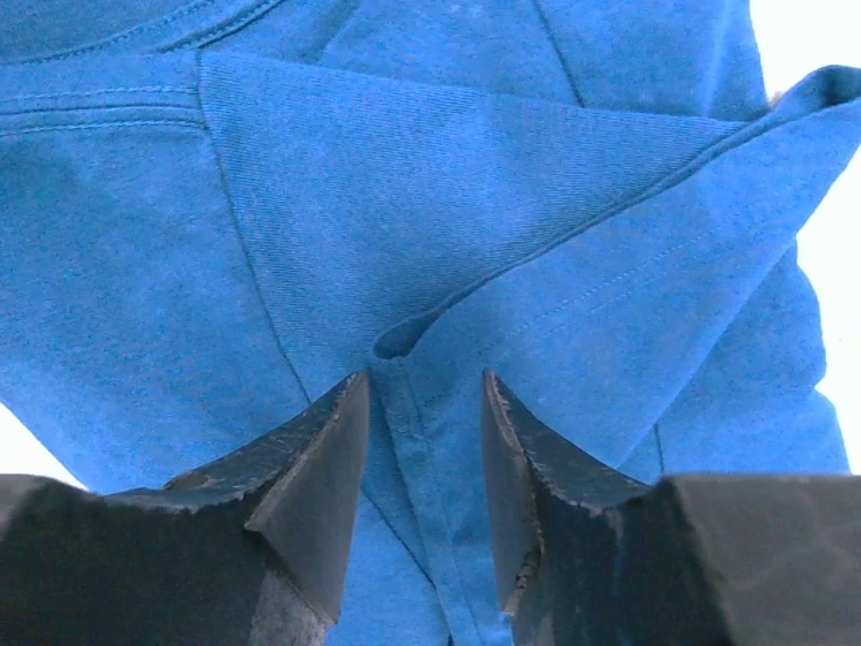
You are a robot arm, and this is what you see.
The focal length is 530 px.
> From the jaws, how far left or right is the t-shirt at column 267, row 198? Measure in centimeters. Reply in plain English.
4.0 centimeters to the left, roughly.
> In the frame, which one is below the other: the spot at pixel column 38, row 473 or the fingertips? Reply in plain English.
In the frame, the spot at pixel column 38, row 473 is below the fingertips.
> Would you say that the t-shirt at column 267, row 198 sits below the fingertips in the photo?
No.
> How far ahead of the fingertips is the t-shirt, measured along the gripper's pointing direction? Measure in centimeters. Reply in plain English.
It's 2.9 centimeters.
